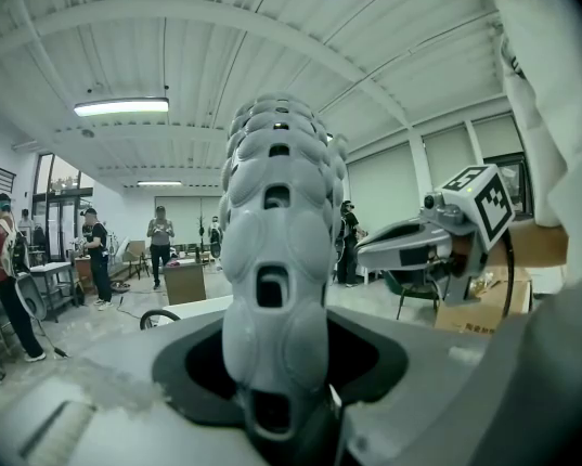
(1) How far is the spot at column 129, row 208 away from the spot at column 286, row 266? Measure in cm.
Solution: roughly 603 cm
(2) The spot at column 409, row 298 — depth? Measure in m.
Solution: roughly 2.00 m
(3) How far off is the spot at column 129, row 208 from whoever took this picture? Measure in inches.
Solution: roughly 141 in
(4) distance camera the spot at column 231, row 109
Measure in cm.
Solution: roughly 183 cm
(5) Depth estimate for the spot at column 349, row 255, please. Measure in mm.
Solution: roughly 2815 mm
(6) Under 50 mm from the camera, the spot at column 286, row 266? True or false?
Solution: false
